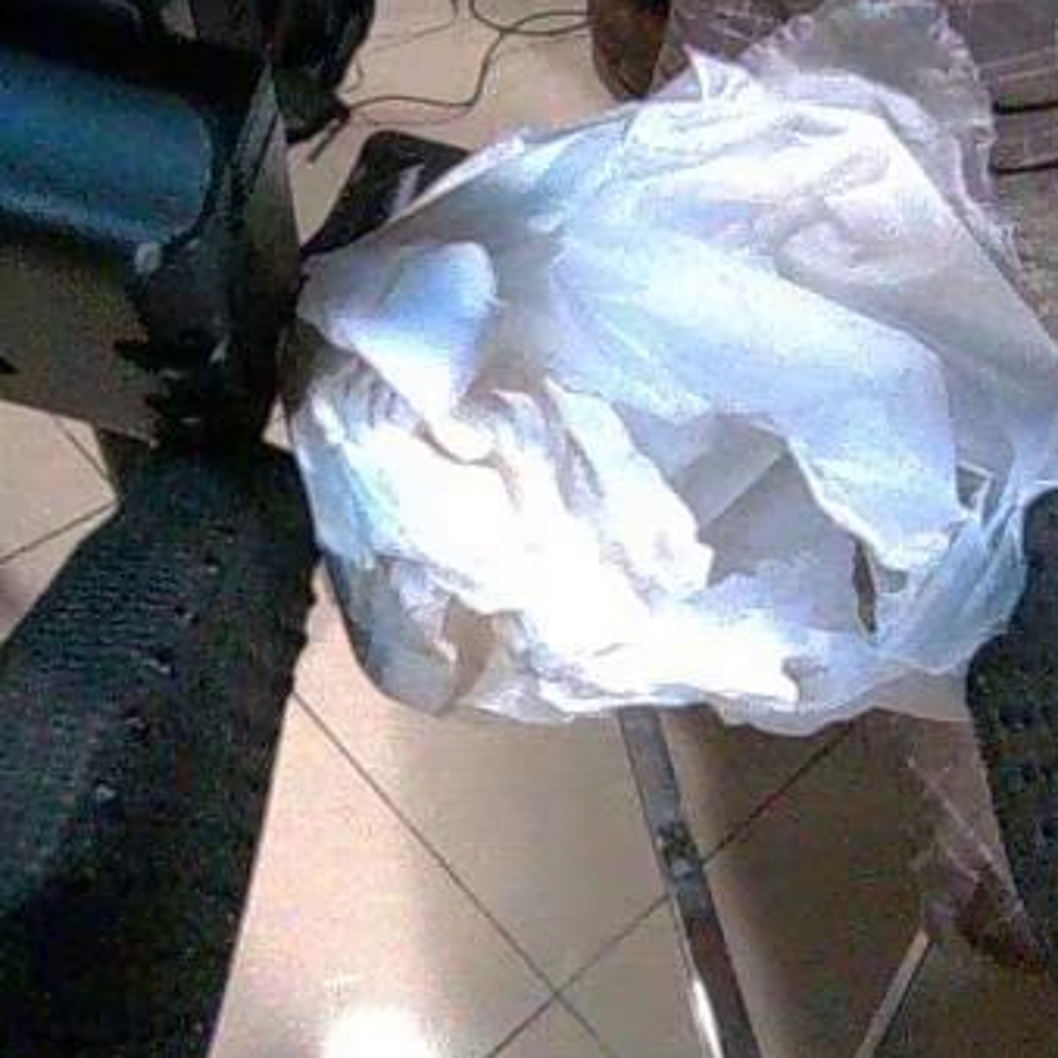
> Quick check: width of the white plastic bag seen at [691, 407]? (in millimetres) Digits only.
52
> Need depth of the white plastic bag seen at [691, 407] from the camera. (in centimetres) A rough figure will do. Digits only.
9
